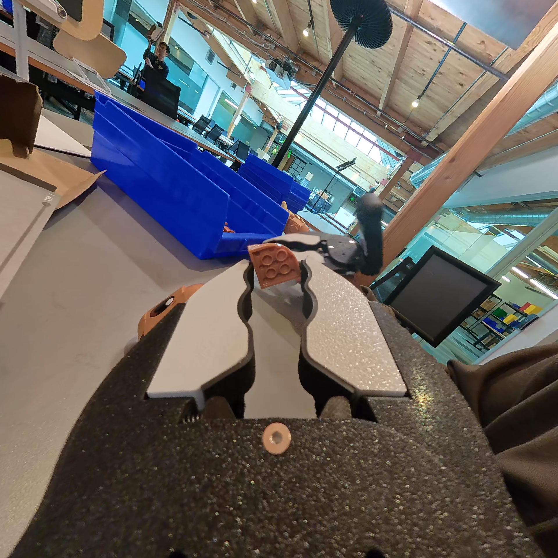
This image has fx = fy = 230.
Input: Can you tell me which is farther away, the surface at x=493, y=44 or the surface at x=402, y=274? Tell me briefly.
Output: I think the surface at x=493, y=44.
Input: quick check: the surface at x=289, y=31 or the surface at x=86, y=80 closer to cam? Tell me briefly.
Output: The surface at x=86, y=80.
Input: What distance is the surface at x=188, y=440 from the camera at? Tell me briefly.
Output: 0.05 meters, roughly.
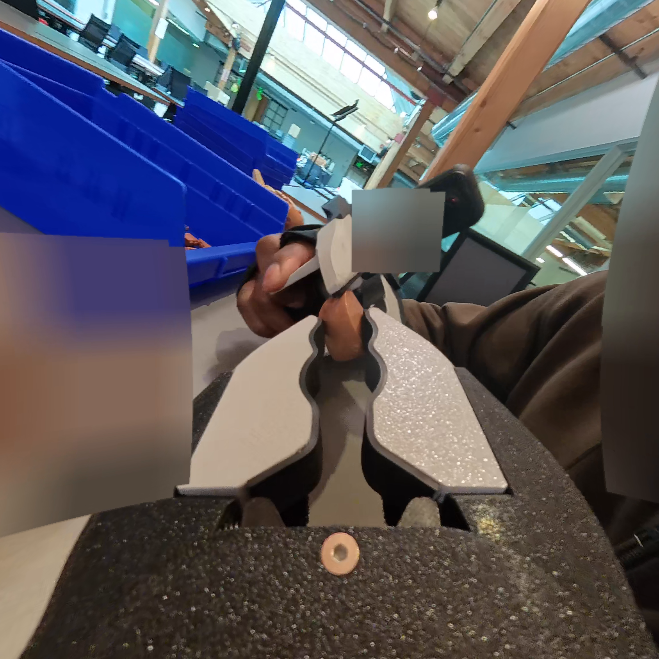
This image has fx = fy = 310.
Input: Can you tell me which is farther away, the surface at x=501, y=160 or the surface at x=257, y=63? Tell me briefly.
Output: I think the surface at x=501, y=160.
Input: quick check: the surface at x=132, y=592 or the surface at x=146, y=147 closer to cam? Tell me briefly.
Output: The surface at x=132, y=592.
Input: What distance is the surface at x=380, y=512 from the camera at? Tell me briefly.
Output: 0.21 meters, roughly.
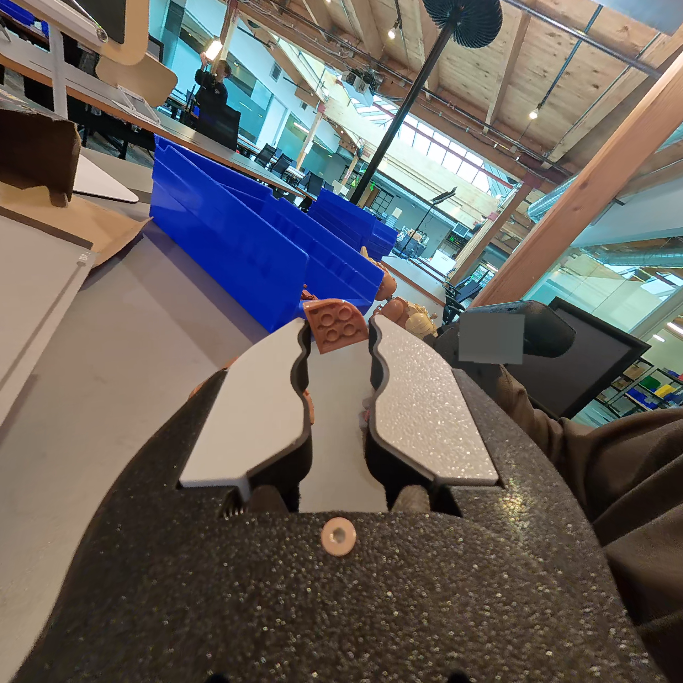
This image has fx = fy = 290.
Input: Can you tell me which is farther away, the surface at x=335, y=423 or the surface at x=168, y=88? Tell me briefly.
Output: I think the surface at x=168, y=88.
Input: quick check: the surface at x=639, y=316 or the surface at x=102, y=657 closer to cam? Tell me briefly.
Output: The surface at x=102, y=657.
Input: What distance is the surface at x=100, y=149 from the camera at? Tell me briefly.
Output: 2.87 meters, roughly.
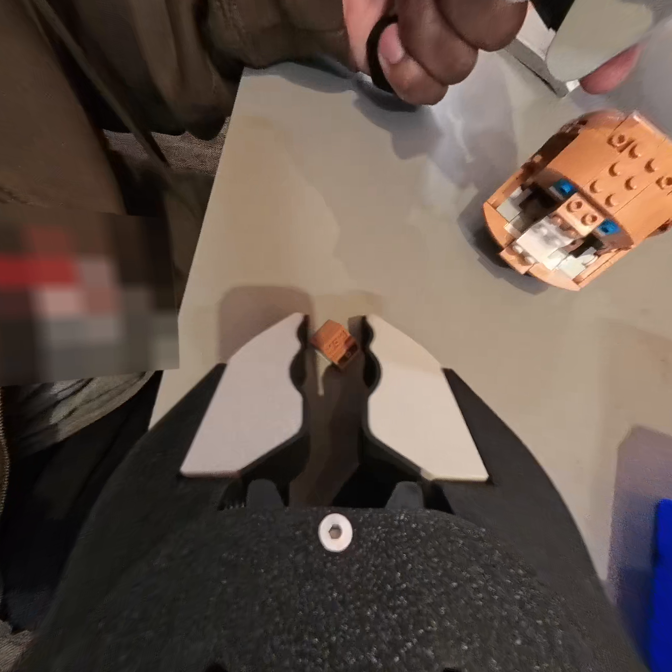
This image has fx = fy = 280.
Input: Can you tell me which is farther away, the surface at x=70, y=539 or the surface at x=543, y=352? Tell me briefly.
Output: I think the surface at x=70, y=539.
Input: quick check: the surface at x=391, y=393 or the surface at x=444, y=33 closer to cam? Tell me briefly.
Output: The surface at x=391, y=393.
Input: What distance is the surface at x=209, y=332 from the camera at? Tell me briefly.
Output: 0.14 meters, roughly.
